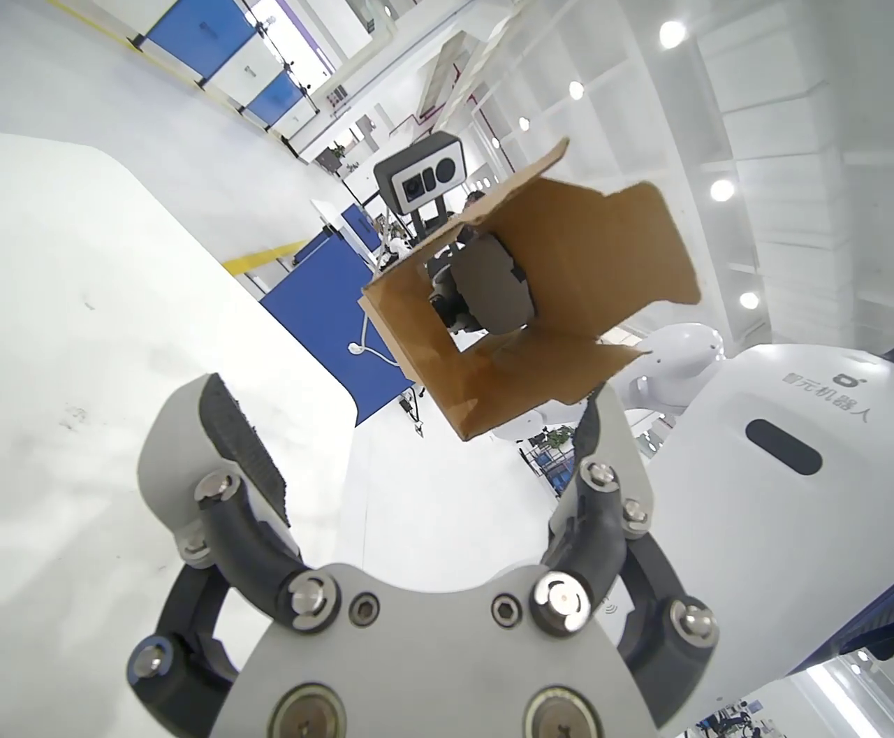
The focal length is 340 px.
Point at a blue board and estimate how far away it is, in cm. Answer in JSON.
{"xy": [315, 303], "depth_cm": 115.8}
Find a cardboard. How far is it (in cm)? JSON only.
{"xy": [597, 257], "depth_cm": 12.2}
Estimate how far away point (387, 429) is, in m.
2.747
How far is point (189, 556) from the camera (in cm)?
7.1
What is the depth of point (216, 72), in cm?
343.3
